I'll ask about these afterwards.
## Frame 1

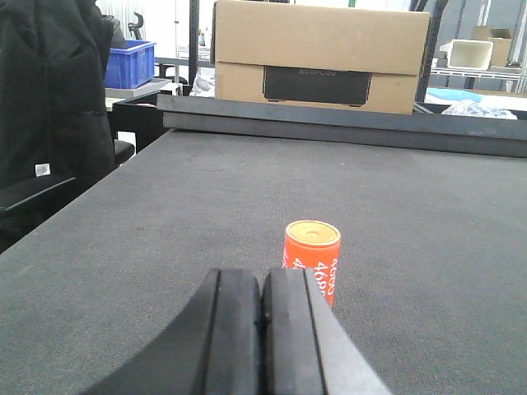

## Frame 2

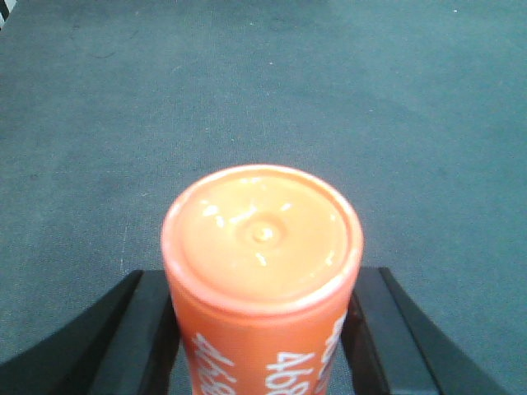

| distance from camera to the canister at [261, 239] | 0.089 metres |
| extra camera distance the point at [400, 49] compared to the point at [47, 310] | 0.333 metres |
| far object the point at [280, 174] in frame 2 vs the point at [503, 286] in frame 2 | the point at [503, 286] in frame 2 |
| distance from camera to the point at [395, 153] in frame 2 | 0.543 metres |
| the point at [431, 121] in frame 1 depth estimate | 0.948 metres |
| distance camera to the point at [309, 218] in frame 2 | 0.093 metres |
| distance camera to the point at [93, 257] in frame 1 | 0.434 metres |
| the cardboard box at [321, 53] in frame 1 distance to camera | 0.936 metres |
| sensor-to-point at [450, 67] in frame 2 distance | 0.684 metres |
